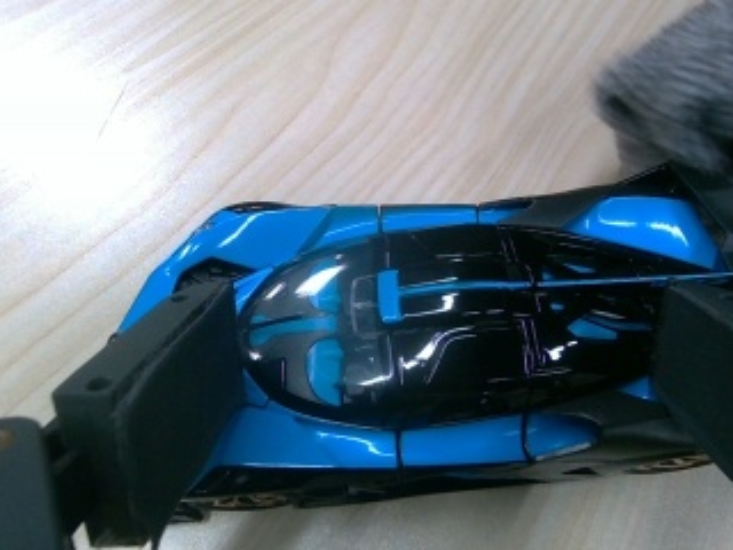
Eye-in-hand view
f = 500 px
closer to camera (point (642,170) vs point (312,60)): point (642,170)
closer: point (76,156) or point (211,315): point (211,315)
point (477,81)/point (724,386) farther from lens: point (477,81)
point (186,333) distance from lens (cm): 7.6
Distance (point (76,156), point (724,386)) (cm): 18.5
